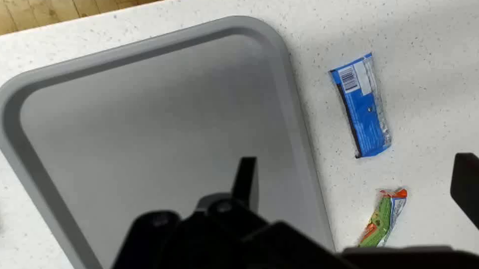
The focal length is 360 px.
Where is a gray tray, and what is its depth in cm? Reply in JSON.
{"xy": [128, 124], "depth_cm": 39.6}
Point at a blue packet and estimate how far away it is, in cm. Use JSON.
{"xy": [353, 76], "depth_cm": 43.1}
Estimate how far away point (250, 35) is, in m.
0.395
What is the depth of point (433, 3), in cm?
44.4
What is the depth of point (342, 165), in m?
0.489
